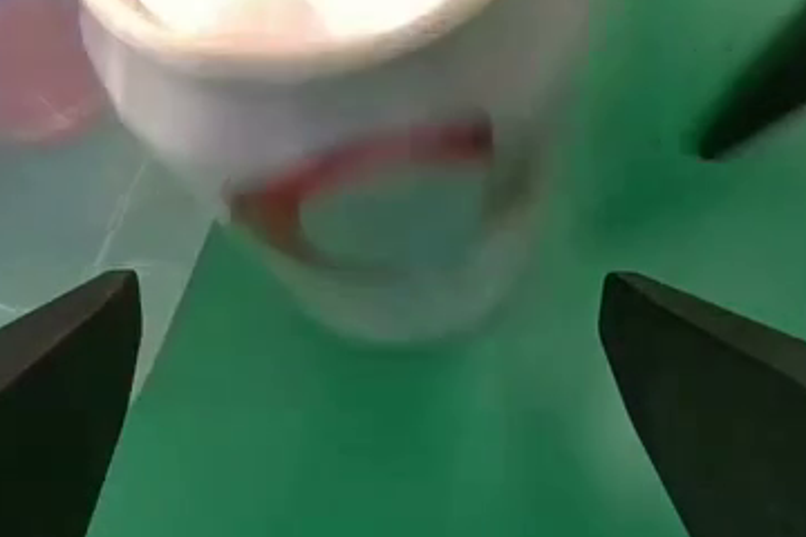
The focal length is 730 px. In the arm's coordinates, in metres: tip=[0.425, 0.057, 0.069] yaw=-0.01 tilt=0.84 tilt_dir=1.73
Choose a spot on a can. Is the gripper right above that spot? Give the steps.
Can: at (325, 59)
Spot straight below the gripper: (406, 385)
Offset right in the picture ≈ 0.001 m
Offset up in the picture ≈ 0.009 m
Picture right, in the arm's axes = (cos(yaw), sin(yaw)) = (cos(-0.01), sin(-0.01)) = (1.000, -0.010)
Picture up, in the arm's axes = (-sin(yaw), cos(yaw)) = (0.010, 1.000)
Move = offset right · picture right + offset up · picture up = 0.001 · (1.000, -0.010) + 0.009 · (0.010, 1.000) = (0.001, 0.009) m
Goal = tip + move = (0.425, 0.057) + (0.001, 0.009) = (0.426, 0.066) m
Length of the move = √(0.001² + 0.009²) = 0.009 m
Lined up (within 0.02 m)? 0.009 < 0.02, so yes
